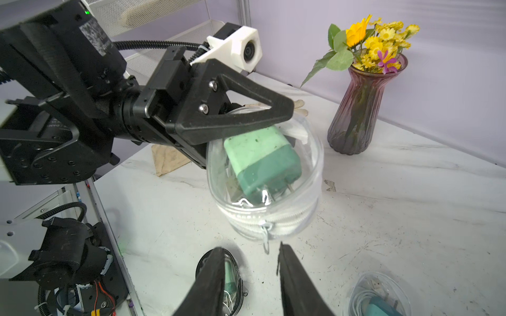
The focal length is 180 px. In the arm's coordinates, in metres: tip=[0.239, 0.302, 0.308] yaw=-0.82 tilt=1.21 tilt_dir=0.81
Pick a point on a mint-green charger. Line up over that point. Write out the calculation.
Mint-green charger: at (260, 158)
Spot straight below the gripper: (271, 305)
Offset right in the picture ≈ 0.007 m (measured in the arm's xy plane; from this camera angle, the point appears left of the landing spot)
Offset up in the picture ≈ 0.048 m
Picture right, in the arm's axes = (cos(yaw), sin(yaw)) = (cos(-0.82), sin(-0.82)) = (0.682, -0.731)
Picture up, in the arm's axes = (-sin(yaw), cos(yaw)) = (0.731, 0.682)
Move = offset right * picture right + offset up * picture up = 0.007 * (0.682, -0.731) + 0.048 * (0.731, 0.682) = (0.040, 0.028) m
New position = tip + move = (0.239, 0.302) + (0.040, 0.028) = (0.279, 0.330) m
Length of the move = sqrt(0.040^2 + 0.028^2) = 0.049 m
Lined up before moving (within 0.02 m)? 0.049 >= 0.02, so no
